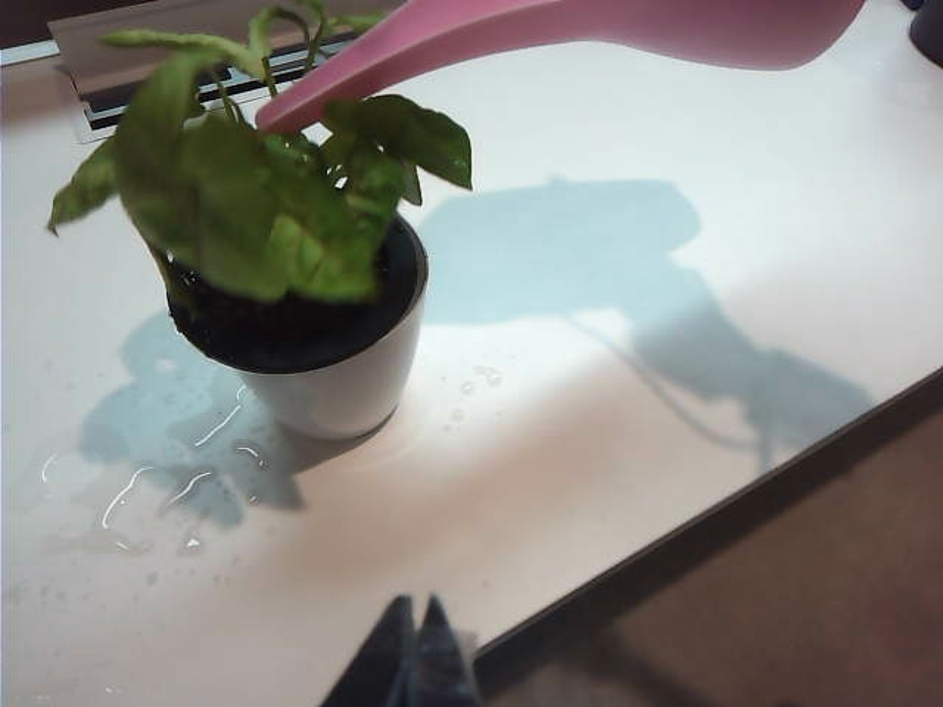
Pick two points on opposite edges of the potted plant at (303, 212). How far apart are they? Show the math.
Physical size ≈ 17.1 cm
Edges: (102, 145), (423, 252)
Apparent size = sqrt((423 - 102)^2 + (252 - 145)^2) = 338 px
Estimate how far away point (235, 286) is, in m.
0.246
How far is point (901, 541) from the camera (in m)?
0.808
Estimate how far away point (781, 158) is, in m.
0.671
